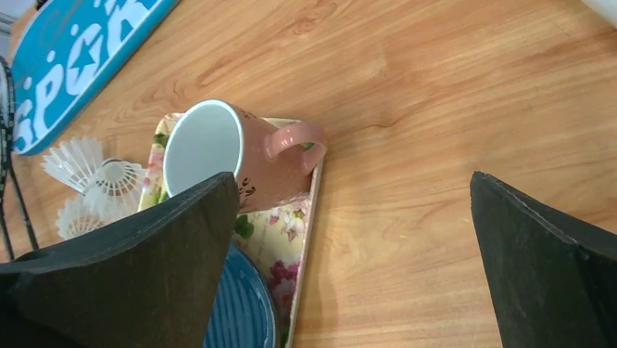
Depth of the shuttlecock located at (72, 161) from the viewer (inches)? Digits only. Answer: 17.2
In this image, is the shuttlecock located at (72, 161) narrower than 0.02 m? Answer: No
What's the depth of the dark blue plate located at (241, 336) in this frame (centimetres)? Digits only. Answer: 26.1
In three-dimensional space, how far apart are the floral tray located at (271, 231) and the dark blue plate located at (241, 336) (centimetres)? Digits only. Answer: 7.6
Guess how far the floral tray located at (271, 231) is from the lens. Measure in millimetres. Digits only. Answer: 309
